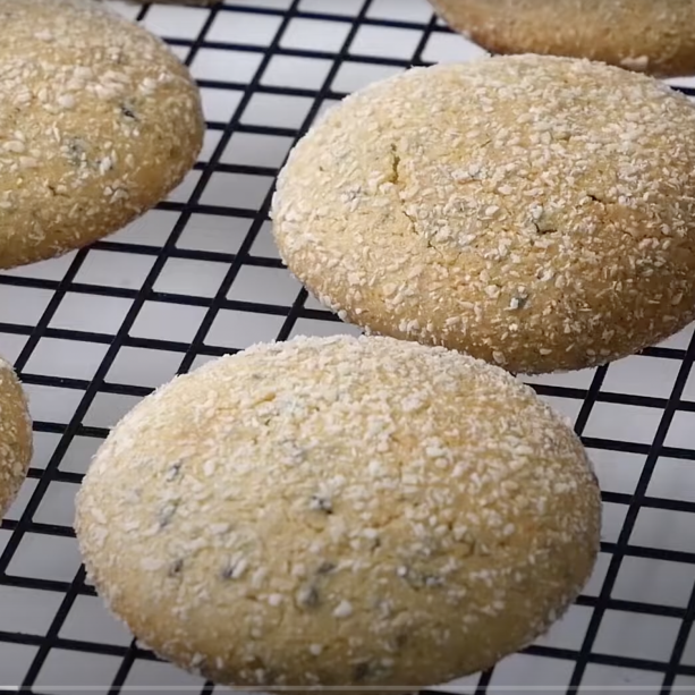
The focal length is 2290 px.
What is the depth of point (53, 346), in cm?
50.1
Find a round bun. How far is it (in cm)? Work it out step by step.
Pixel: (339, 514)
Edge pixels: (76, 523), (598, 509)
Size in pixels = √((598 - 76)² + (523 - 509)²) = 522 px
Actual size ≈ 8.9 cm
Distance from the camera = focal length · actual size / size in pixels = 2290 · 8.9 / 522 = 39.0 cm
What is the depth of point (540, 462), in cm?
40.1
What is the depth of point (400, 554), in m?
0.382
